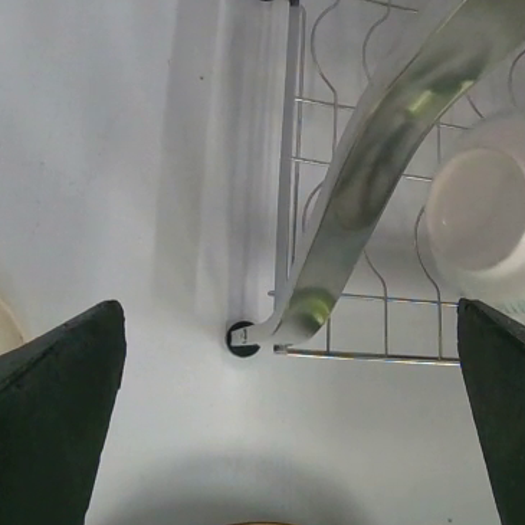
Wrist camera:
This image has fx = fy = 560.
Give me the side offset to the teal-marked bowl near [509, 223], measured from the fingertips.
83 millimetres to the right
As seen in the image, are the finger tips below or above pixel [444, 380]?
above
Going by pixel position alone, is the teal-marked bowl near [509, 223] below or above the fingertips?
above
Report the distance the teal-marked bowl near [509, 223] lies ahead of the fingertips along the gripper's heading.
approximately 61 millimetres
